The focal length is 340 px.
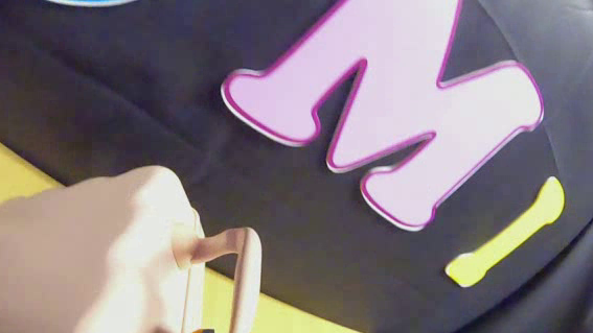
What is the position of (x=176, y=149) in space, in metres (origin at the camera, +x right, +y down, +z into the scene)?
(-0.140, -0.023, 0.373)

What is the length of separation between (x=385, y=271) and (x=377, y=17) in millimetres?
441

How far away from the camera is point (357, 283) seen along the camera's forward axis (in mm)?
554

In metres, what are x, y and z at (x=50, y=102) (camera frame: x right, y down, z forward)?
(-0.298, -0.097, 0.326)

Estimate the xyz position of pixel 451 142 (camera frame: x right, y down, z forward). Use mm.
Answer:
(195, -35, 386)

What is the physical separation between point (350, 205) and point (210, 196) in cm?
18.4

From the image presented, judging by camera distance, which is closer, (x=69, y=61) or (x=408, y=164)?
(x=69, y=61)

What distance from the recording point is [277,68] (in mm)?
319

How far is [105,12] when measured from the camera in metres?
0.261

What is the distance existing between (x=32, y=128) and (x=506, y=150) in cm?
66.9

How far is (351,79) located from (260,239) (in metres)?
0.289

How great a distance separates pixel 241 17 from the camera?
0.289 m

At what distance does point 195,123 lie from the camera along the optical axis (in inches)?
13.80

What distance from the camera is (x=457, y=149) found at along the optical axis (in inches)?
15.44

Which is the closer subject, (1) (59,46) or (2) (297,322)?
(1) (59,46)

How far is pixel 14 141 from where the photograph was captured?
38.6cm

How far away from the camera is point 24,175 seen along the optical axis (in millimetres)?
417

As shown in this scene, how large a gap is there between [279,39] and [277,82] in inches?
2.00

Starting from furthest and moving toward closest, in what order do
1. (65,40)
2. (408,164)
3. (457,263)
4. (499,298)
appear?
1. (499,298)
2. (457,263)
3. (408,164)
4. (65,40)

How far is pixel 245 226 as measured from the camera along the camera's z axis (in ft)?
1.503

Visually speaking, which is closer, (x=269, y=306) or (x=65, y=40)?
(x=65, y=40)

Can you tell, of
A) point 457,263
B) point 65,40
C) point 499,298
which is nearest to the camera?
point 65,40

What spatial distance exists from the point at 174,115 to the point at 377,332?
0.695m
